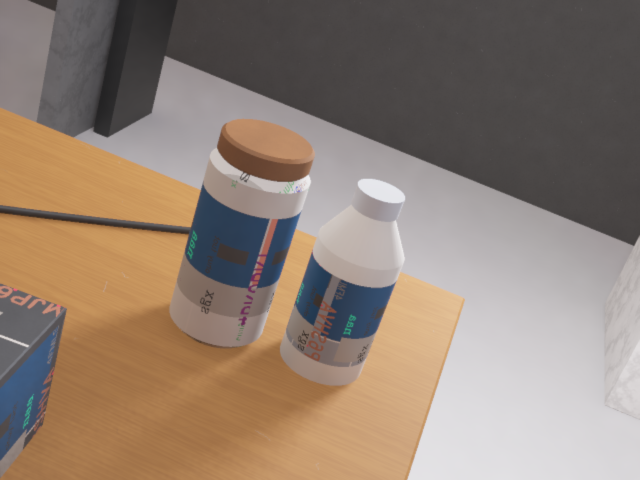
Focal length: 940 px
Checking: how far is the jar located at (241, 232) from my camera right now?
Roughly 21.6 inches

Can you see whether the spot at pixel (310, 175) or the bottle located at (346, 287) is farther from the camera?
The spot at pixel (310, 175)

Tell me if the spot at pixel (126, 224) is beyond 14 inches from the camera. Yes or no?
Yes

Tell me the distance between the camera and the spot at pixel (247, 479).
Roughly 19.6 inches

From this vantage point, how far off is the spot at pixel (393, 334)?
Roughly 26.5 inches

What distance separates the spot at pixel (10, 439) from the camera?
Roughly 17.3 inches

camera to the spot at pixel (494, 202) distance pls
Roughly 112.3 inches

